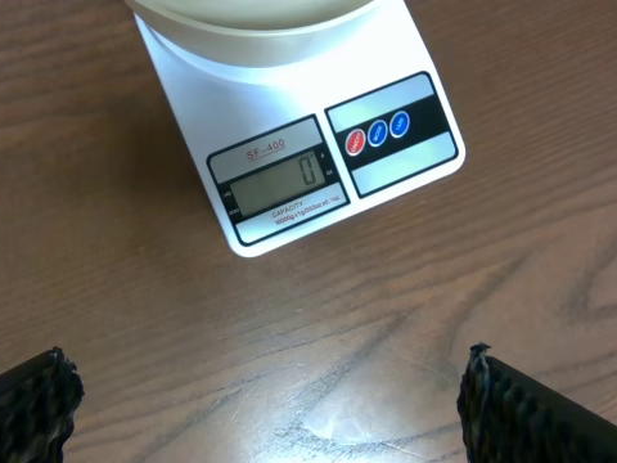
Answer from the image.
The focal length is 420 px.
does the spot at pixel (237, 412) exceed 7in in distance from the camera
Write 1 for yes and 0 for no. 1
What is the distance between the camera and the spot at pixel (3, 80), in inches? Approx. 9.2in
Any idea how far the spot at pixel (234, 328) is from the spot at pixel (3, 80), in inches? Approx. 8.0in
